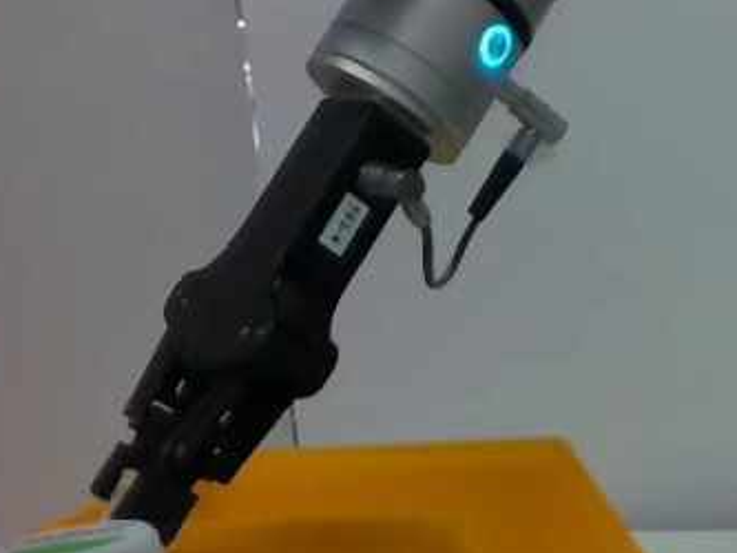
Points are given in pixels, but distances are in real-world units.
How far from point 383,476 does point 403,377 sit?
317 mm

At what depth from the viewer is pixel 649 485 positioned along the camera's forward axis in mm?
881

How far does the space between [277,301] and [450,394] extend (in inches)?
19.74

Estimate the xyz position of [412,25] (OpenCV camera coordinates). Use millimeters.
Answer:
(15, -82, 448)

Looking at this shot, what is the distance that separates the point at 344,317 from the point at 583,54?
244mm

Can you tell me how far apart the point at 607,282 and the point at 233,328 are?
48.2 cm

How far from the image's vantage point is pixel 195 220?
0.872 meters

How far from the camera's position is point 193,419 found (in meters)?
0.446

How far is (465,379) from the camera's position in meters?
0.919

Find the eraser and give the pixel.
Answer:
[122,485]

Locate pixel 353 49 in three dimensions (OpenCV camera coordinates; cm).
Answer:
(-0.5, -7.4, 45.0)

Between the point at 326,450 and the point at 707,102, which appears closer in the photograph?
the point at 326,450

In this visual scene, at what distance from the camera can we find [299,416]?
3.176ft

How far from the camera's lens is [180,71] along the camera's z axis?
87.6 cm

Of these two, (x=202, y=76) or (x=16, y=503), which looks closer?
(x=16, y=503)

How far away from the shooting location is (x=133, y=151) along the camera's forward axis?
2.700 ft

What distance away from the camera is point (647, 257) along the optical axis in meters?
0.866
